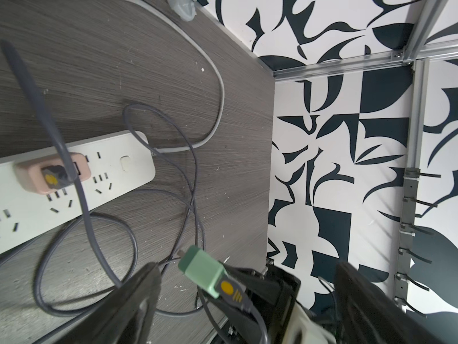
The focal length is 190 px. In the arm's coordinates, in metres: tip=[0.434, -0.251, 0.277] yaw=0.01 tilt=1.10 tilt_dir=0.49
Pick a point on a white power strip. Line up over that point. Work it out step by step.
White power strip: at (29, 216)
Where the gripper would land: (64, 210)
Error right in the picture ≈ -0.026 m
Error up in the picture ≈ 0.001 m
Picture right, in the arm's axes = (cos(yaw), sin(yaw)) = (cos(0.01), sin(0.01)) = (1.000, 0.010)
Picture up, in the arm's axes = (-sin(yaw), cos(yaw)) = (-0.010, 1.000)
Move = error right × picture right + error up × picture up = -0.026 × (1.000, 0.010) + 0.001 × (-0.010, 1.000) = (-0.026, 0.001) m
New position = tip + move = (0.434, -0.251) + (-0.026, 0.001) = (0.408, -0.250) m
Length of the move = √((-0.026)² + 0.001²) = 0.026 m
Lined up before the move (within 0.02 m)? 0.026 ≥ 0.02, so no
